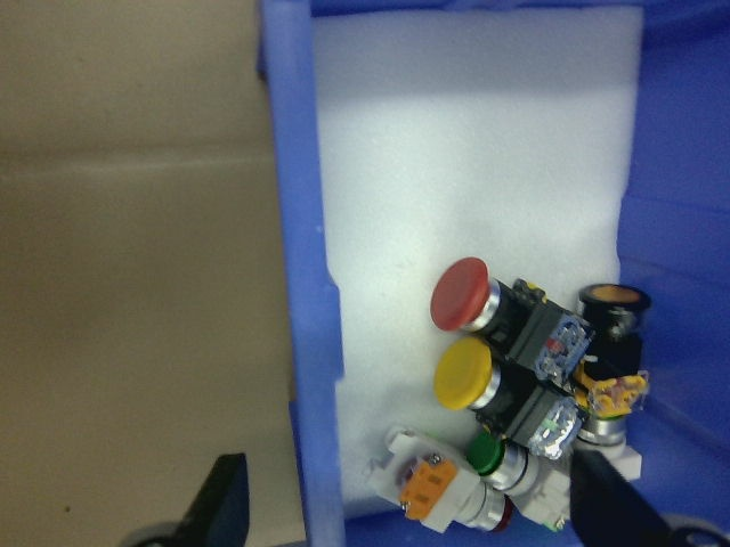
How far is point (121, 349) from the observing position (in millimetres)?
273

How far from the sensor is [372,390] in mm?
279

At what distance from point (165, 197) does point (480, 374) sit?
6.94 inches

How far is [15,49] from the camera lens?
232 mm

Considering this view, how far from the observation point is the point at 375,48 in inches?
9.31

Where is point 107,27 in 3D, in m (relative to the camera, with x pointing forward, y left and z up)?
(0.237, 0.118, 0.111)

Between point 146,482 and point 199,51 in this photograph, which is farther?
point 146,482

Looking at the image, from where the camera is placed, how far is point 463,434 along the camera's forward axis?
0.964 feet

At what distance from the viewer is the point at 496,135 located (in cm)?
25.9

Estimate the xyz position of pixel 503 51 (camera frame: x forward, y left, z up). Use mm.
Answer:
(248, -63, 104)

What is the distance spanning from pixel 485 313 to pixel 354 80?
0.405ft

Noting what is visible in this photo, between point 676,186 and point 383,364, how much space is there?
16.6 centimetres

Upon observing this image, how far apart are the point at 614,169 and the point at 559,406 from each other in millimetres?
125

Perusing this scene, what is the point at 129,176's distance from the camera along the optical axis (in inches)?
10.00

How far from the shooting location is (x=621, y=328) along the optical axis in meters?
0.264

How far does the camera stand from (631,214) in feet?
0.898

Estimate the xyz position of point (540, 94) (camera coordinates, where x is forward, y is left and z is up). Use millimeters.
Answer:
(257, -83, 87)

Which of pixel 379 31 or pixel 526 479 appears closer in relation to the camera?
pixel 379 31

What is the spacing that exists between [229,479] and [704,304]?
22.0 centimetres

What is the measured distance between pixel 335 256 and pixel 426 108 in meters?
0.082
